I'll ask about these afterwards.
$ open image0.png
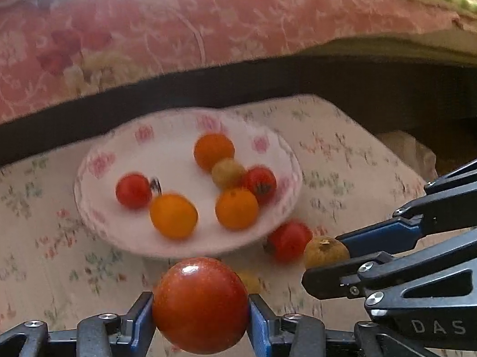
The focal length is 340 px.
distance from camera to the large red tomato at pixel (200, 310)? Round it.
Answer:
5 in
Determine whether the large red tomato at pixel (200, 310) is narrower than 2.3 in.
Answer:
yes
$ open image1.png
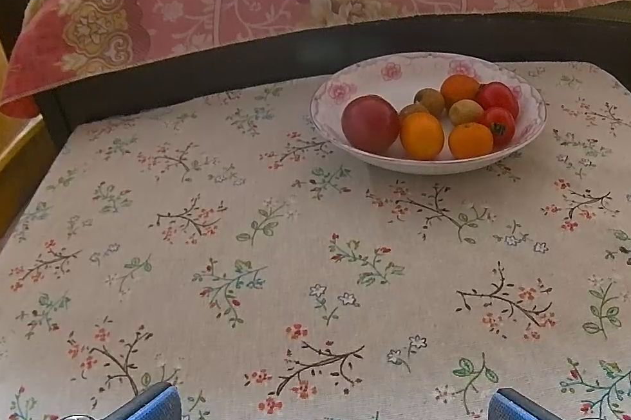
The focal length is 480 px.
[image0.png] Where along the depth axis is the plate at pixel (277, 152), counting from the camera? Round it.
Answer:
11 in
